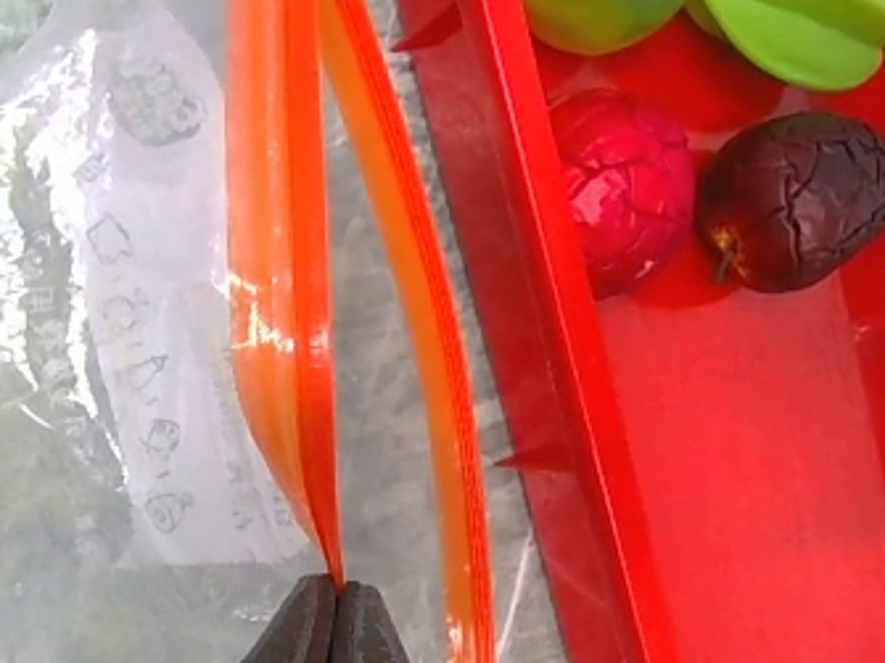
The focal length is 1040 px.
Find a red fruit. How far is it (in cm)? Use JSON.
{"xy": [627, 157], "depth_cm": 33.4}
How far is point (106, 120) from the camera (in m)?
0.310
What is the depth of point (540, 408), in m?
0.340
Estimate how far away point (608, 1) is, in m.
0.336
